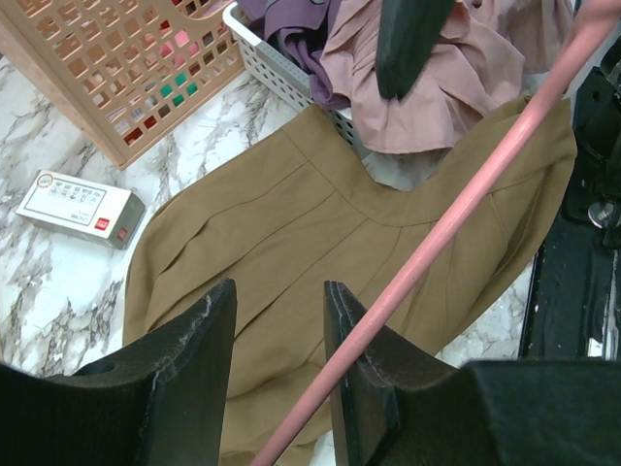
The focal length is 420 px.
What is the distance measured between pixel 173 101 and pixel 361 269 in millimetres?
291

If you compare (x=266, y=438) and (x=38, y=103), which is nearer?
(x=266, y=438)

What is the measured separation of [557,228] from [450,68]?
0.19m

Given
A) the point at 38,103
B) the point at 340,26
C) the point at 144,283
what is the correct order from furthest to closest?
the point at 38,103 > the point at 340,26 > the point at 144,283

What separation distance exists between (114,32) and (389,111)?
25.4 centimetres

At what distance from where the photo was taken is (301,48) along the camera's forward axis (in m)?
0.42

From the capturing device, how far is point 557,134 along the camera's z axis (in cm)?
24.4

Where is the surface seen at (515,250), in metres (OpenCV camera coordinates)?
(0.133, 0.012, 0.275)

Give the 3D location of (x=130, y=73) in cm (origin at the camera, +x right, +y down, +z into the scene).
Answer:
(-18.0, -16.0, 41.6)

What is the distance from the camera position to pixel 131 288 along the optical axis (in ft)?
1.14

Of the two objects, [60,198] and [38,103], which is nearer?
[60,198]

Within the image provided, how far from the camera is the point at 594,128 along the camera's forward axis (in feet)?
1.37

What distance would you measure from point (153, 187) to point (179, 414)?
0.42 metres

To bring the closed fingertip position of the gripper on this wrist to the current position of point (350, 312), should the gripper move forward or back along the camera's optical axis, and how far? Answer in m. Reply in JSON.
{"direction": "back", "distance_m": 0.038}

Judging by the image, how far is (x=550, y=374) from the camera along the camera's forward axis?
0.03 meters

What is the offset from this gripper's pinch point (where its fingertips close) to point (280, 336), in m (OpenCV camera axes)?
(-0.014, 0.062, 0.185)

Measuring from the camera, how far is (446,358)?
370 mm

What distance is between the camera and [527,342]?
0.37 meters

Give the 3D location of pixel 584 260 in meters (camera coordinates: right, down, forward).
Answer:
(0.258, 0.026, 0.396)

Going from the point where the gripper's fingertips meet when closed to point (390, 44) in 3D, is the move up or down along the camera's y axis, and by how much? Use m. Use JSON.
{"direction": "up", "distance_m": 0.057}

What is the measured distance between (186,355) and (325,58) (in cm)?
35.5

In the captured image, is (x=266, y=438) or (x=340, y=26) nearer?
(x=266, y=438)

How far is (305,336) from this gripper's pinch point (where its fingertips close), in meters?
0.20

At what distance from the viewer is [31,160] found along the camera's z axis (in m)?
0.49

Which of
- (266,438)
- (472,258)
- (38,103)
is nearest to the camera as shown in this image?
(472,258)

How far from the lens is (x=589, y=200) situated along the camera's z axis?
1.353 feet

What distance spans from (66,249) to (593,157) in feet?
1.80
